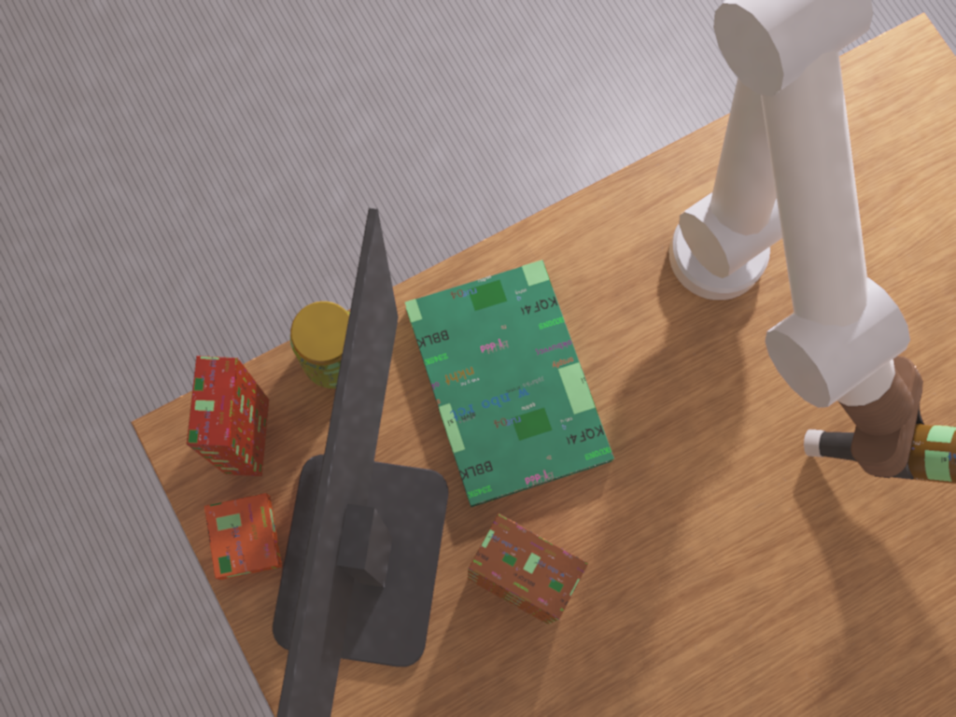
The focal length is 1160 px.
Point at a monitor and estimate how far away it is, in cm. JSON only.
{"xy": [358, 530], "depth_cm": 103.3}
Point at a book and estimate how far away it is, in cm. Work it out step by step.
Position in the image: (508, 383)
Edge pixels: (476, 280), (542, 484)
Size in pixels = sqrt((542 - 476)^2 + (484 - 280)^2) = 214 px
Real size: about 25.0 cm
Distance = focal length * real size / size in pixels = 1160 * 25.0 / 214 = 135.5 cm
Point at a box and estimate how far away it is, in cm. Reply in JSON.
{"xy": [228, 416], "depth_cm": 114.4}
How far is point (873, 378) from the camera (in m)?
1.08
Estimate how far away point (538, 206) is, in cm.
218.6
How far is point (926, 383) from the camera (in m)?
1.36
